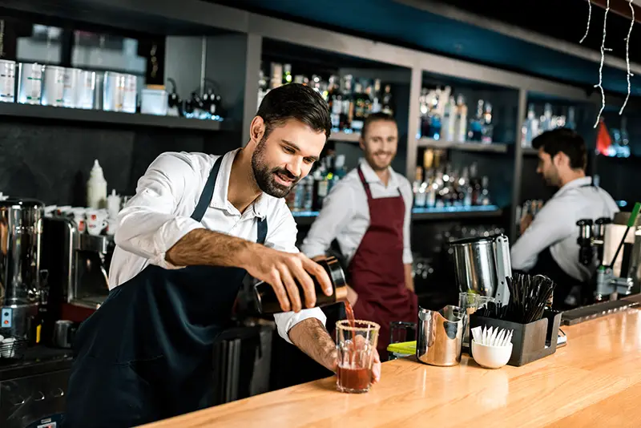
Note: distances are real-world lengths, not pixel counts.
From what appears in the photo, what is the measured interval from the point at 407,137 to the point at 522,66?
4.41 ft

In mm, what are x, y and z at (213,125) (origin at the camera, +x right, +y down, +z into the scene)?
(-483, -400, 3389)

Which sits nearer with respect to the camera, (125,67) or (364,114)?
(125,67)

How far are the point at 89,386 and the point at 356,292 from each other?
2.03 meters

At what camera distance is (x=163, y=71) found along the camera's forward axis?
3582 mm

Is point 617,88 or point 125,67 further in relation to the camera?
point 617,88

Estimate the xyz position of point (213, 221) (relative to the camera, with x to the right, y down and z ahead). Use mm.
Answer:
(-306, 22, 2145)

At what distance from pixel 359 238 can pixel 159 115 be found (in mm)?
1256

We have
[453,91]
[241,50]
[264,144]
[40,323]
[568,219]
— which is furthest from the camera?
[453,91]

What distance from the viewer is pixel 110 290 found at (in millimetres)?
2121

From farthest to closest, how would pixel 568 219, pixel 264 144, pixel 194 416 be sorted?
pixel 568 219 → pixel 264 144 → pixel 194 416

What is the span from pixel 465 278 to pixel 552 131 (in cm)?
240

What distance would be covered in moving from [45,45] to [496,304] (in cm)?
216

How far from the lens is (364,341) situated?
64.4 inches

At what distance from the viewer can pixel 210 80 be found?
351 centimetres

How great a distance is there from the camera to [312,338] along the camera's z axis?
192cm

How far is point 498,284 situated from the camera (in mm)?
2289

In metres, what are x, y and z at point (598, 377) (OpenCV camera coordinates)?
(0.72, 0.42, 1.94)

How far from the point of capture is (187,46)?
140 inches

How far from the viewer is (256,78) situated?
3416mm

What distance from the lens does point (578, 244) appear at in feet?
11.9

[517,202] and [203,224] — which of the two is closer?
[203,224]

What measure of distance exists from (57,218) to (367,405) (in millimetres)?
1696
